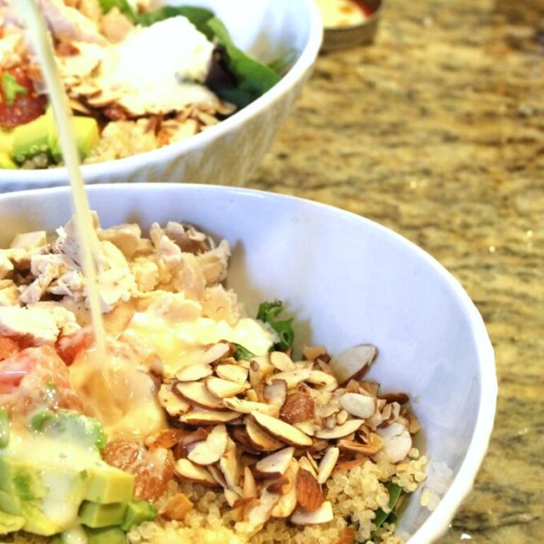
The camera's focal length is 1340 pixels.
How long is the toasted almond slice at pixel (281,430) from one end to the other?
0.019 m.
How far away does the diced avocado at pixel (34,491) sit from the point where this was shot?
0.351 m.
Which of these two is further from the camera: the toasted almond slice at pixel (281,430), the leafy green at pixel (242,70)?
The leafy green.
